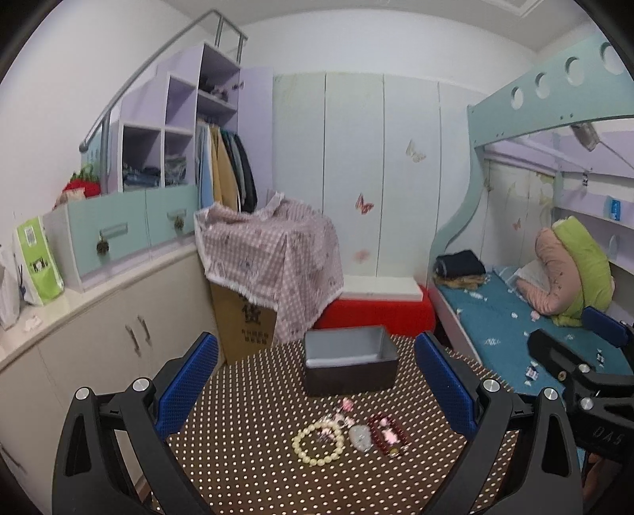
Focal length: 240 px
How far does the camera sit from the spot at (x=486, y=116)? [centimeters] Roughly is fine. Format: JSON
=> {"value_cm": 103}
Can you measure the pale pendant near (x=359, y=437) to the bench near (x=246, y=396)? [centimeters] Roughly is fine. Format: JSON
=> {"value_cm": 19}
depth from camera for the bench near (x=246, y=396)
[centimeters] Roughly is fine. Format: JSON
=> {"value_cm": 34}
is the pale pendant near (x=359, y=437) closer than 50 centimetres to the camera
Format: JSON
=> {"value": true}
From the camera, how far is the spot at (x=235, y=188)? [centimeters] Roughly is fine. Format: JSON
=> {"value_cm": 132}
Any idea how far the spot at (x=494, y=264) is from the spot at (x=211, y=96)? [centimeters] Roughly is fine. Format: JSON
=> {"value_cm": 227}
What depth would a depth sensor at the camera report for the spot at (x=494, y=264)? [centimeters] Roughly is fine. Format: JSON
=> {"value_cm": 154}
